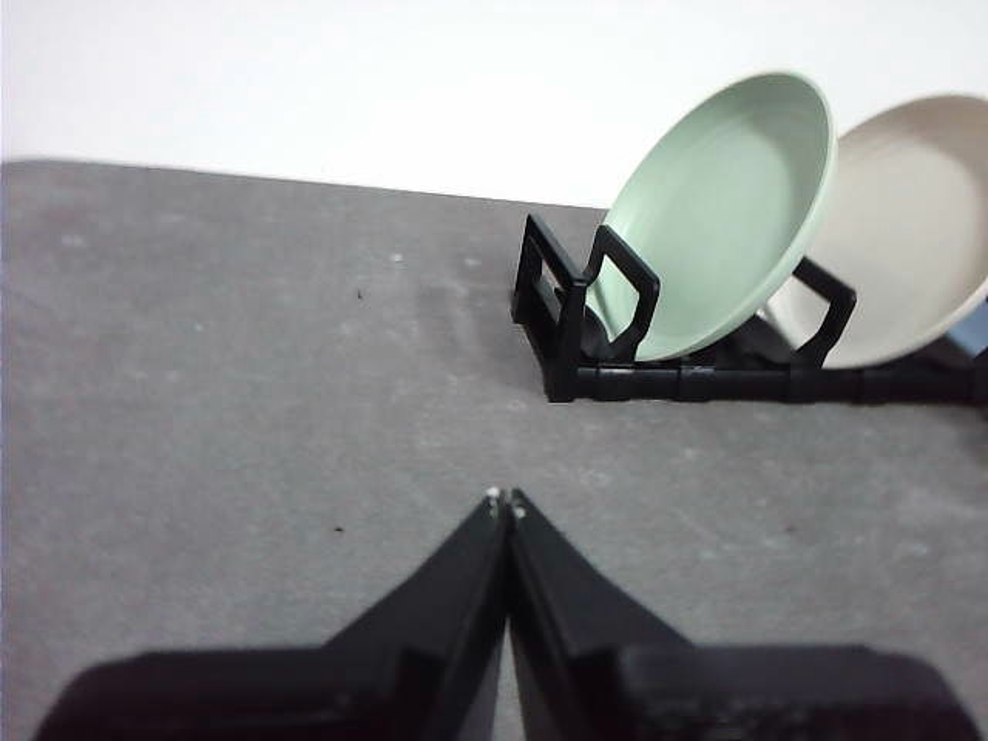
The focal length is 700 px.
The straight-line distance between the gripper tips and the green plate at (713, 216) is 38.6 centimeters.
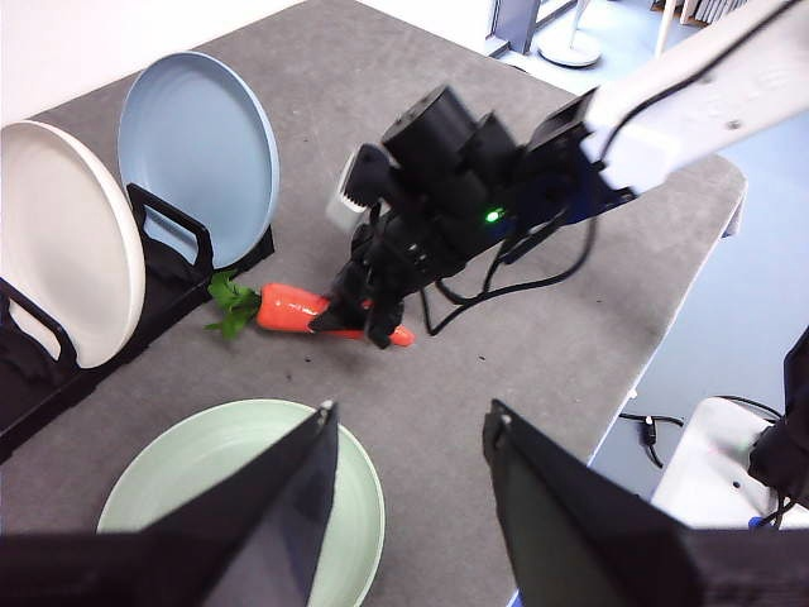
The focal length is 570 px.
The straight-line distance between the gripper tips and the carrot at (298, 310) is 41.8 centimeters.
